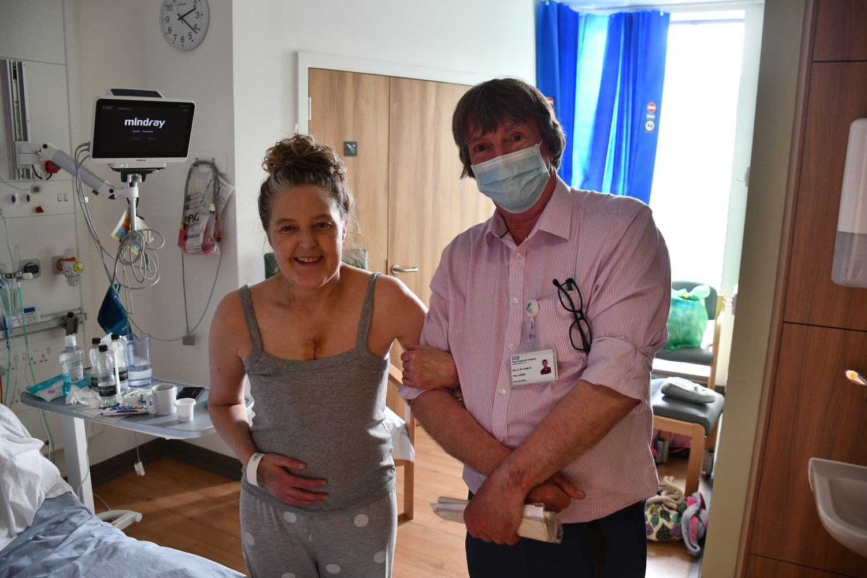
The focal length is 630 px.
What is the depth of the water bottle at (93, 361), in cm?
226.4
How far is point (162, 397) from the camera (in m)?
2.094
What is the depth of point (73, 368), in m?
2.344
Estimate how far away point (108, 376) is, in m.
2.207
